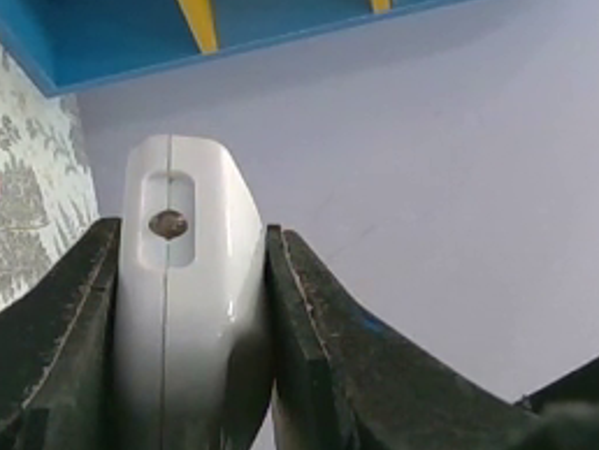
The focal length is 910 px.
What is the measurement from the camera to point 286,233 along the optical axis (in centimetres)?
14.0

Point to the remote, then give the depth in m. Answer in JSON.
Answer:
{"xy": [179, 386], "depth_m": 0.109}

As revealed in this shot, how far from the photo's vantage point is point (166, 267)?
0.115m

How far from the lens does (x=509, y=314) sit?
828mm

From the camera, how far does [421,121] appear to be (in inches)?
32.81

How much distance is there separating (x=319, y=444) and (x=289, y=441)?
26 mm

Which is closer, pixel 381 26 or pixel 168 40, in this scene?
pixel 168 40

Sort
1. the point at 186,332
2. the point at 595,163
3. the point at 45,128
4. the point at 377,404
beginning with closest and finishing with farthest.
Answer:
the point at 377,404
the point at 186,332
the point at 45,128
the point at 595,163

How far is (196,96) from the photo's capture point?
33.23 inches

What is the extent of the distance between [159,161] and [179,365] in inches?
1.30

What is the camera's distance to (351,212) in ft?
2.744

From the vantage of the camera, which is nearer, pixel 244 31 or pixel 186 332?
pixel 186 332

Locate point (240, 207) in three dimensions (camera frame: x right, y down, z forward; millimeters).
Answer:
(-8, -3, 128)

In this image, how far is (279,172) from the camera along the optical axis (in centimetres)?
84.0

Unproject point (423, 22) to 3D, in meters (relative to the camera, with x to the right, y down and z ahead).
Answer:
(0.113, -0.186, 0.833)

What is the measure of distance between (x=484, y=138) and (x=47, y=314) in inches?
29.86

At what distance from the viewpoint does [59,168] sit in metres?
0.708

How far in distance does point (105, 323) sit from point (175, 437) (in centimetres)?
1.7
